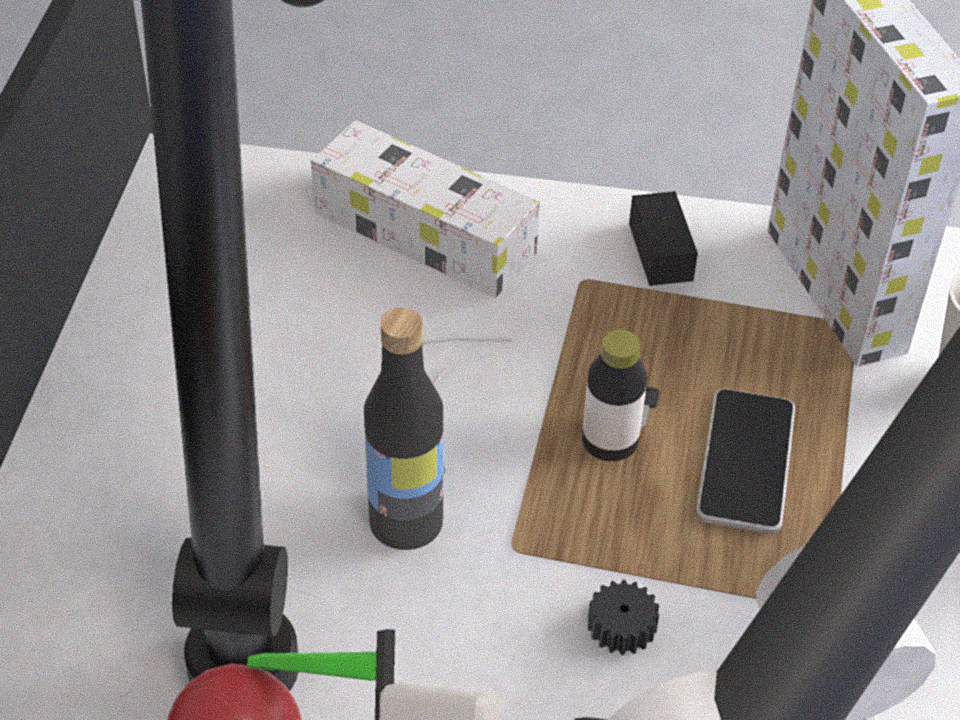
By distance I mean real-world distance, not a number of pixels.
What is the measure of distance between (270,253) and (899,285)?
1.867 feet

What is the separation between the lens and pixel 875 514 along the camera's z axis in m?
0.823

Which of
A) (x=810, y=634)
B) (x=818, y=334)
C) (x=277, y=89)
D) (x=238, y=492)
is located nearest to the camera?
(x=810, y=634)

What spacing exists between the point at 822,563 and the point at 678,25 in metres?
2.134

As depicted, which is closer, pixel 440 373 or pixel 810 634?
pixel 810 634

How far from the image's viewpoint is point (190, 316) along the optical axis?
102.3cm

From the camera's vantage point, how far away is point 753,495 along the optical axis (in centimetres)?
138.3

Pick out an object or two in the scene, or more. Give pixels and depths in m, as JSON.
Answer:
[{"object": "box", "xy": [425, 208], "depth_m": 1.525}, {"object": "bottle", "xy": [614, 398], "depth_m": 1.357}]

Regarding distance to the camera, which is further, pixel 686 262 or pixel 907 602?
pixel 686 262

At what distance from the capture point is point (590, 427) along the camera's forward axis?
1398mm

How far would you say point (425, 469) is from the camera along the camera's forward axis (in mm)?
1285

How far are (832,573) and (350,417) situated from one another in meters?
0.689

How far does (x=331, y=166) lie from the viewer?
1.561 m

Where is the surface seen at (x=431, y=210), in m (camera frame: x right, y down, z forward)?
(-0.044, -0.134, 1.523)

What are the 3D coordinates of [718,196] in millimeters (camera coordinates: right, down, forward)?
(360, -246, 2560)

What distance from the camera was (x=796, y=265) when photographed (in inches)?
61.61

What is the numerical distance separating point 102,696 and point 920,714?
0.606 meters

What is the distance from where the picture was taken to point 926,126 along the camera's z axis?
1.295 meters
